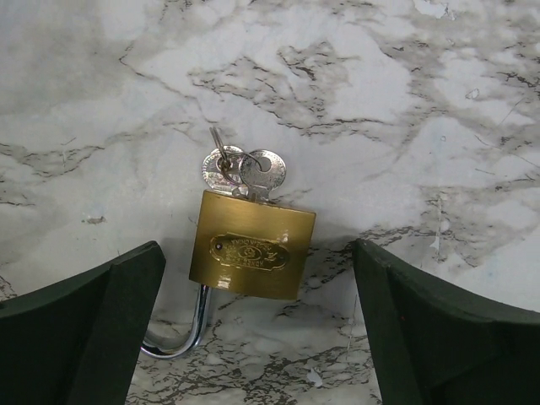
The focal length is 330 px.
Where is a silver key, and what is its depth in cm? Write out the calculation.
Position in the image: (261, 181)
Opposite edges: (240, 175), (285, 175)
Span in pixels = 285 - 240 = 45 px
Real span ~ 2.1 cm
Depth = focal length * real span / span in pixels = 330 * 2.1 / 45 = 15.4 cm
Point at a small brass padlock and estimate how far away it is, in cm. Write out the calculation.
Position in the image: (251, 245)
Opposite edges: (196, 236), (305, 259)
Span in pixels = sqrt((305 - 196)**2 + (259 - 236)**2) = 111 px
Real span ~ 4.7 cm
Depth = focal length * real span / span in pixels = 330 * 4.7 / 111 = 14.0 cm
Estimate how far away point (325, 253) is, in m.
0.154
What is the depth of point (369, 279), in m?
0.126
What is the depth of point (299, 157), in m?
0.151
